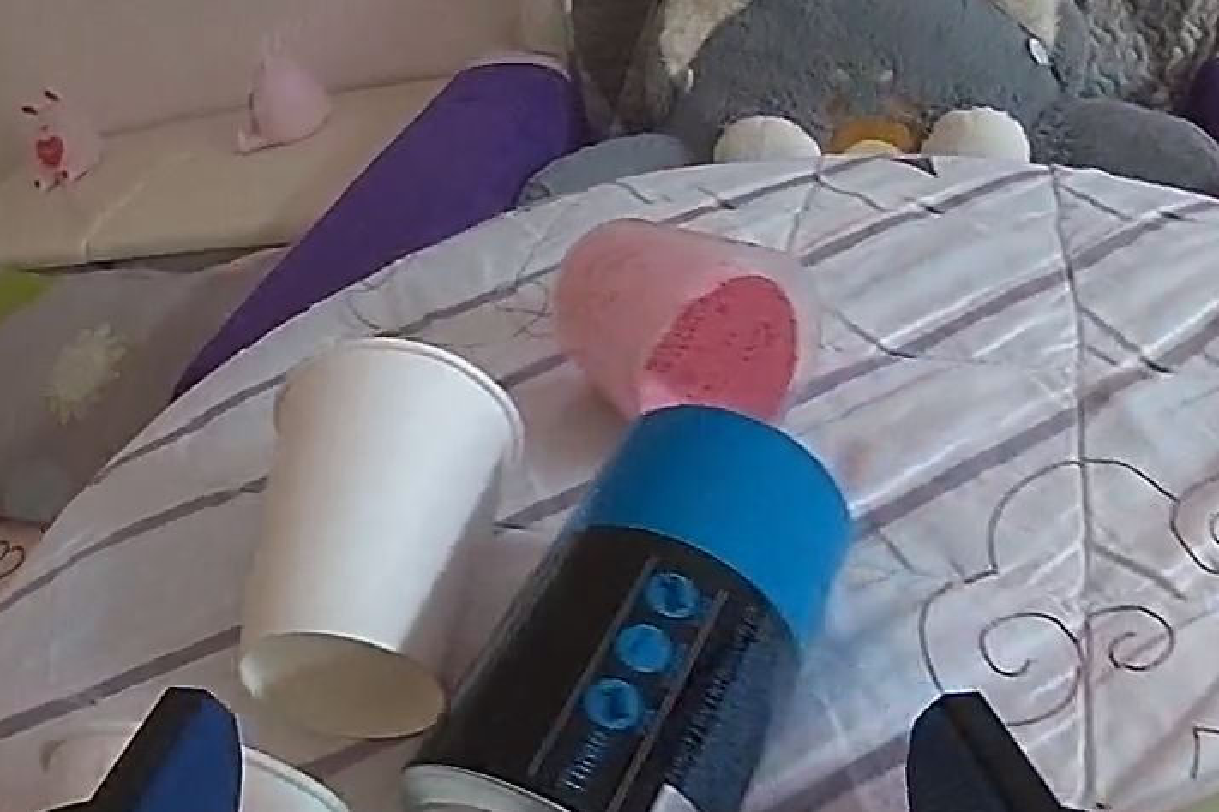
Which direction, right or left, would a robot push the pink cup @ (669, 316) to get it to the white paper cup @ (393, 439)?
left
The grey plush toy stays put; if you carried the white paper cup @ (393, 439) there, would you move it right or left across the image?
right
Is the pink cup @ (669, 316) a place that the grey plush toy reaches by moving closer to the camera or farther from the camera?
closer
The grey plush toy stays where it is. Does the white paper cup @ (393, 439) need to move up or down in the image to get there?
up
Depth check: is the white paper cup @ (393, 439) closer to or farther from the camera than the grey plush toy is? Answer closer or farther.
closer
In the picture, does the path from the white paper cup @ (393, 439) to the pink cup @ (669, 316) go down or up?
up
